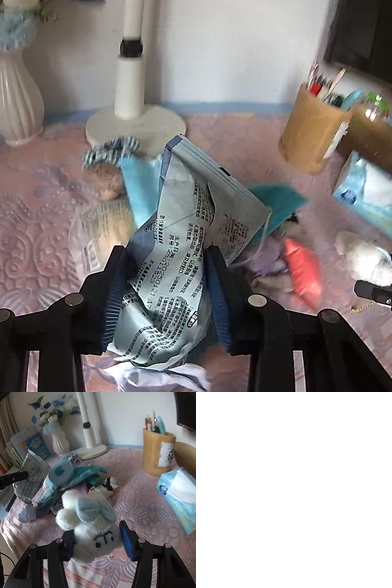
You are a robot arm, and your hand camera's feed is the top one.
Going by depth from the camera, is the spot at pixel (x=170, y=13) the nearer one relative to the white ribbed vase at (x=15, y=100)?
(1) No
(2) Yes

1

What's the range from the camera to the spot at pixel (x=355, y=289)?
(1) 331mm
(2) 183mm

2

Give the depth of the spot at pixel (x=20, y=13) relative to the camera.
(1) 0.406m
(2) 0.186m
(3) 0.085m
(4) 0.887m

2

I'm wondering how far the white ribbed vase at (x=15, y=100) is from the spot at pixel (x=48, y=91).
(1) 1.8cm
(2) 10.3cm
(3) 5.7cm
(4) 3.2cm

2

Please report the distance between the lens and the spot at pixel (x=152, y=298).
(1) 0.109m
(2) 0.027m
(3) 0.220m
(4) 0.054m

1

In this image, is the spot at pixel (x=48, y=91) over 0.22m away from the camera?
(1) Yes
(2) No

1

